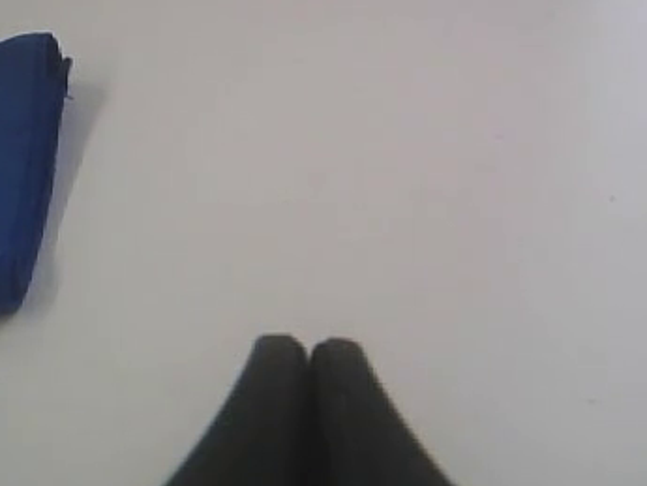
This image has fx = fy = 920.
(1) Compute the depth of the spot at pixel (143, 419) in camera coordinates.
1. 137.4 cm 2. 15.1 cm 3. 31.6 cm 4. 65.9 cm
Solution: 3
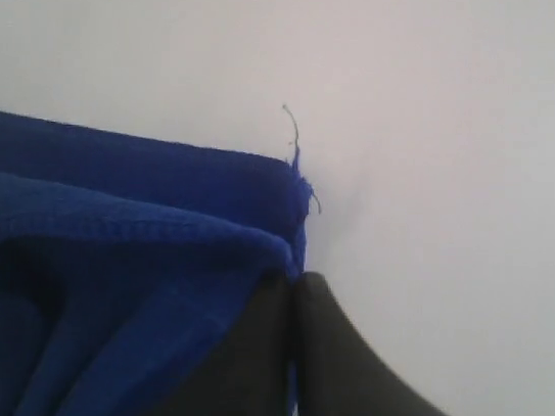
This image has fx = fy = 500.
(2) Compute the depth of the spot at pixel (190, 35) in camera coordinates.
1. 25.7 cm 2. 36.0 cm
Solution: 1
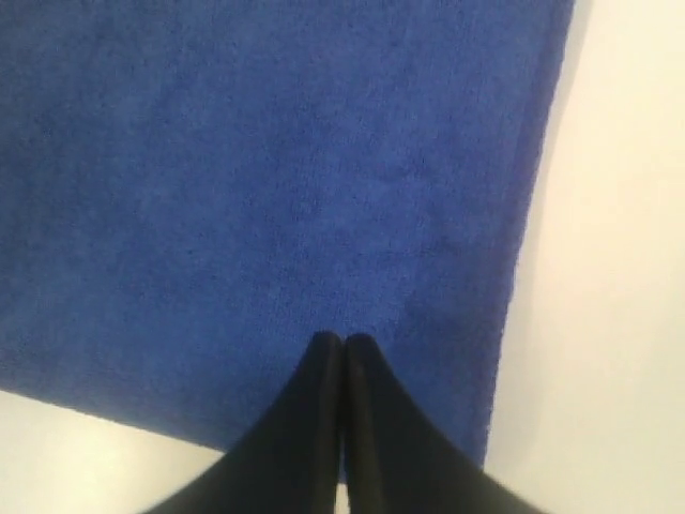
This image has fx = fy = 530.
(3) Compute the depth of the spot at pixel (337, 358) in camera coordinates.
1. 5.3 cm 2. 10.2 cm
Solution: 2
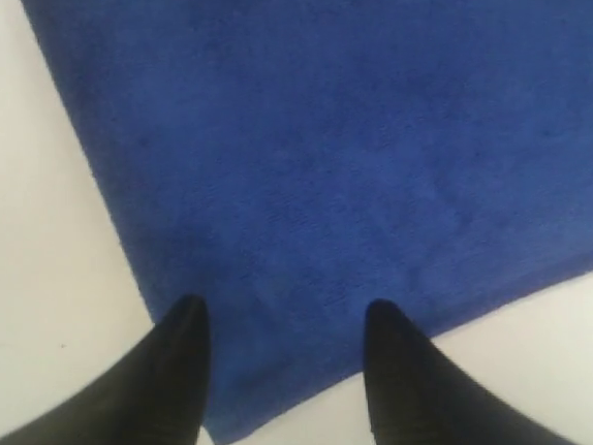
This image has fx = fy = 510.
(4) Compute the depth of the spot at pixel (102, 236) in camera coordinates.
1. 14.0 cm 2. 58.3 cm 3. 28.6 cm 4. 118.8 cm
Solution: 1
